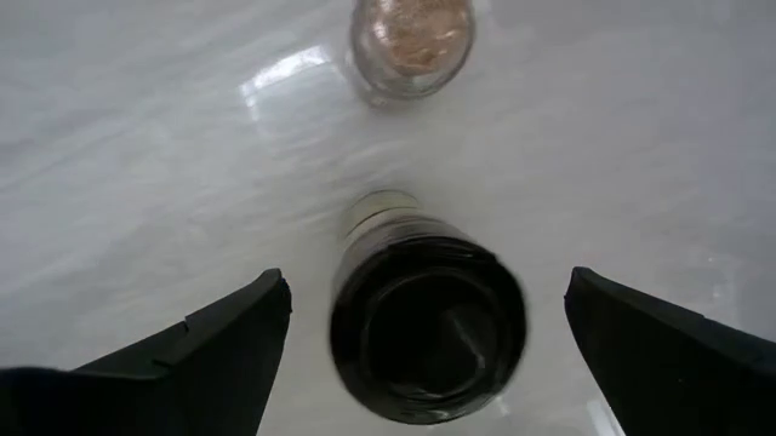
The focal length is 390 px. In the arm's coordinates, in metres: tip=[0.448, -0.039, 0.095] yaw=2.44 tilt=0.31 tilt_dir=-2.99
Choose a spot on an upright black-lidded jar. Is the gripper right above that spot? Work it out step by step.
Upright black-lidded jar: at (427, 326)
Going straight down, the gripper lands at: (427, 289)
Gap right in the picture ≈ -0.007 m
Gap up in the picture ≈ -0.002 m
Picture right, in the arm's axes = (cos(yaw), sin(yaw)) = (cos(2.44), sin(2.44)) = (-0.764, 0.645)
Picture up, in the arm's axes = (-sin(yaw), cos(yaw)) = (-0.645, -0.764)
Move = gap right × picture right + gap up × picture up = -0.007 × (-0.764, 0.645) + (-0.002) × (-0.645, -0.764) = (0.007, -0.003) m
Goal = tip + move = (0.448, -0.039) + (0.007, -0.003) = (0.455, -0.042) m
Length of the move = √(0.007² + (-0.003)²) = 0.008 m
Lined up (within 0.02 m)? 0.008 < 0.02, so yes
